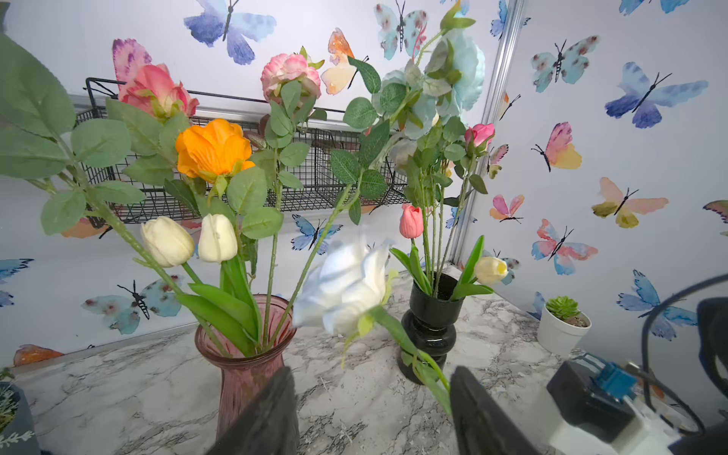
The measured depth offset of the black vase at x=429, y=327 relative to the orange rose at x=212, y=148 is 18.4 centimetres.
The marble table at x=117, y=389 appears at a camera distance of 40.1 centimetres.
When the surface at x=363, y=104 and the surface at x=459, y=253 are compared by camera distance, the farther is the surface at x=459, y=253.
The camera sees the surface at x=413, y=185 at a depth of 49.7 centimetres.
